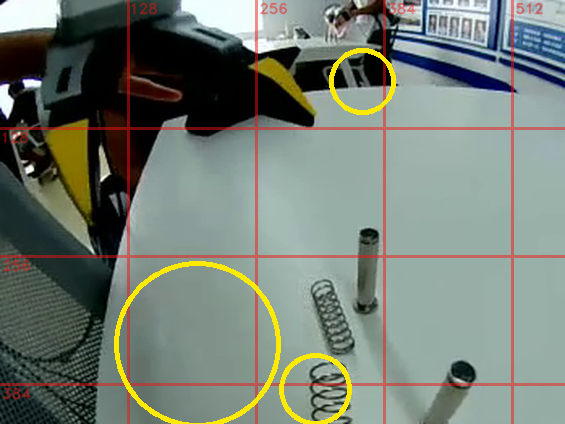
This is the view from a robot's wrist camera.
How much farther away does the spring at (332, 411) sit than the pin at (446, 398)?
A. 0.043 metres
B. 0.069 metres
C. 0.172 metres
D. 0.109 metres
A
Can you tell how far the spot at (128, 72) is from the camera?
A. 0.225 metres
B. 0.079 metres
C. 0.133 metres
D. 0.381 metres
A
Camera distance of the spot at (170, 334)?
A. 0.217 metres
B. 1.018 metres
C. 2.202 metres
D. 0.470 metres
A
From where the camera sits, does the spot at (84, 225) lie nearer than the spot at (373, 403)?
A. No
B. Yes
A
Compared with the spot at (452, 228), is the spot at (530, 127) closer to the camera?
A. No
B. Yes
A
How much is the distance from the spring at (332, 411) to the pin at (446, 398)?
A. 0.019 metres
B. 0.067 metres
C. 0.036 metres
B
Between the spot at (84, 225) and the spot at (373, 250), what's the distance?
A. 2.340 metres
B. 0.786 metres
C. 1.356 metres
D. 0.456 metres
A
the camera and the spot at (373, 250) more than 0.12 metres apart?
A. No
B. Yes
B
